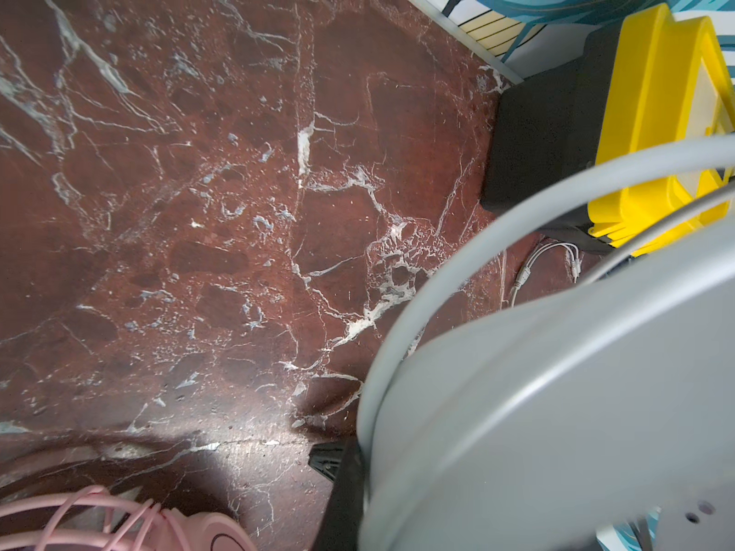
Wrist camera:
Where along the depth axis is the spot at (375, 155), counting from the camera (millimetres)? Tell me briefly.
The spot at (375, 155) is at a depth of 304 mm.
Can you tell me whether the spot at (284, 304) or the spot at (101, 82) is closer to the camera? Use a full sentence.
In this photo, of the spot at (284, 304) and the spot at (101, 82), the one closer to the camera is the spot at (101, 82).
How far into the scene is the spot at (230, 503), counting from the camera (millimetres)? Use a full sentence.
As far as I can tell, the spot at (230, 503) is 269 mm from the camera.
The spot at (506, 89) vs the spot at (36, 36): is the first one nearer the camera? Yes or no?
No
